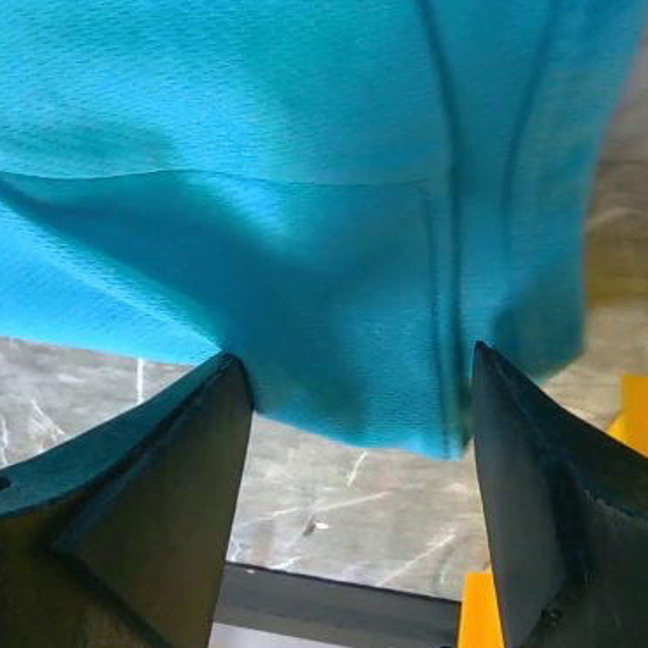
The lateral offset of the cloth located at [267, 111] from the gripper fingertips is 1.5cm left.
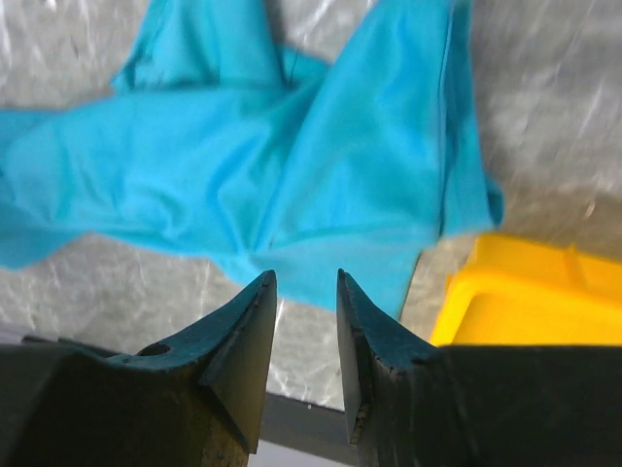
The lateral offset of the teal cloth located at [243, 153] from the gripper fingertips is 4.2cm left.
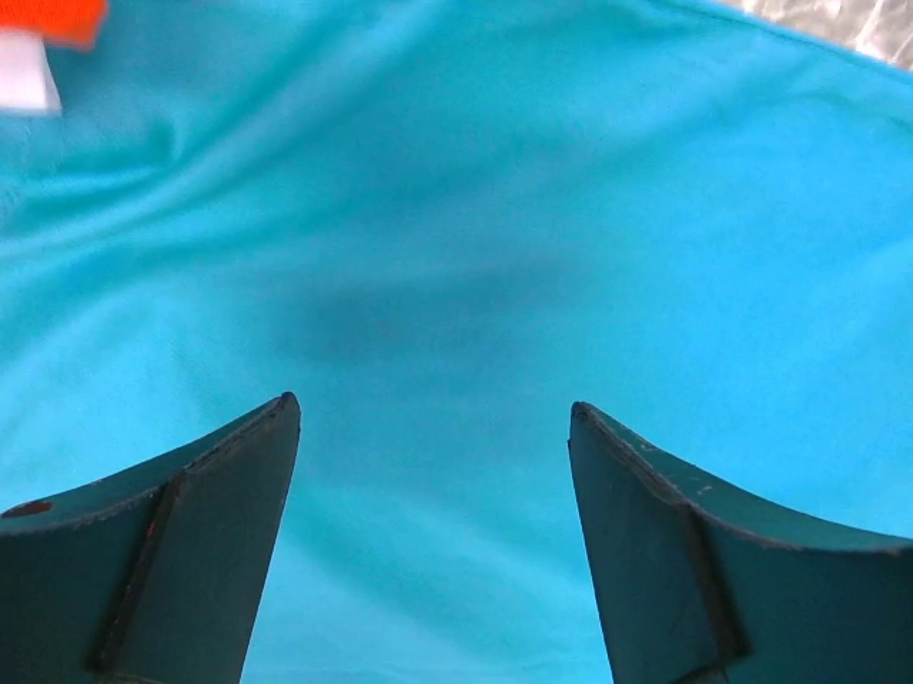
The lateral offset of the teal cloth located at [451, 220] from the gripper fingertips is 0.4cm right.
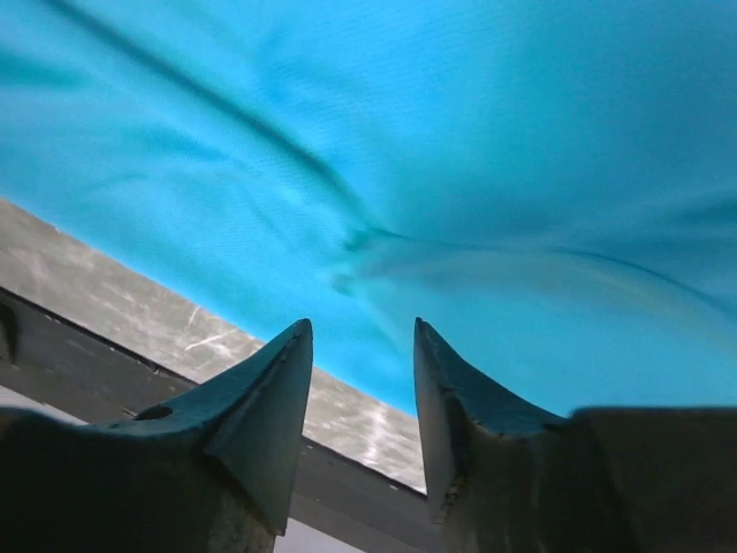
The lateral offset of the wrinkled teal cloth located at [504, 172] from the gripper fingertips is 5.0cm right.
